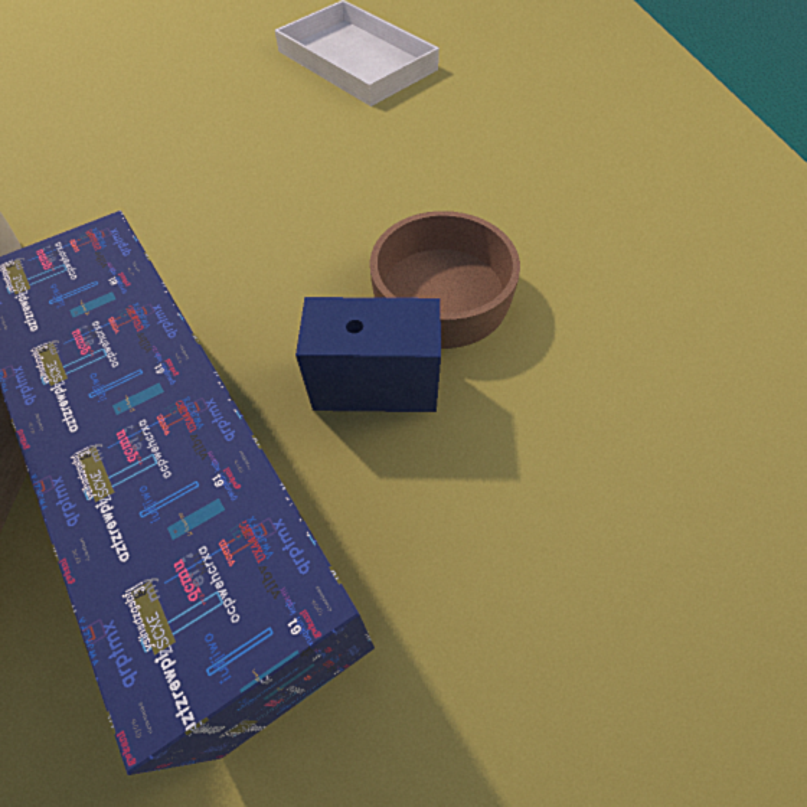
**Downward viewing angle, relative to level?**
59°

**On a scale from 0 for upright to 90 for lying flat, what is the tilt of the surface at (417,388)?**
0°

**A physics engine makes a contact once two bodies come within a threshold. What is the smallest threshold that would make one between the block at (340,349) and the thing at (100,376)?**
3 cm

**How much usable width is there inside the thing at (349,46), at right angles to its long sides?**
8 cm

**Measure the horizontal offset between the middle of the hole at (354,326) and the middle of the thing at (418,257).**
8 cm

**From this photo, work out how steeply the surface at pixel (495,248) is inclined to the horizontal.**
88°

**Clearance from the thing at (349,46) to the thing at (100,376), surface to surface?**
25 cm

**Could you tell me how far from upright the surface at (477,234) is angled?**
1°

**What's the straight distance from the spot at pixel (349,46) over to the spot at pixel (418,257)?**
28 cm

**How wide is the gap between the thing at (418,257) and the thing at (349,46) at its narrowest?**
17 cm

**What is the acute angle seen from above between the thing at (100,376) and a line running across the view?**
56°

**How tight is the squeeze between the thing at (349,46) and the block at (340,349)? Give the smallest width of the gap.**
26 cm

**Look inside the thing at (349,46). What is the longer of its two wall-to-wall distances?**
12 cm

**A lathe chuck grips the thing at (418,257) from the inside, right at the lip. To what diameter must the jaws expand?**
8 cm

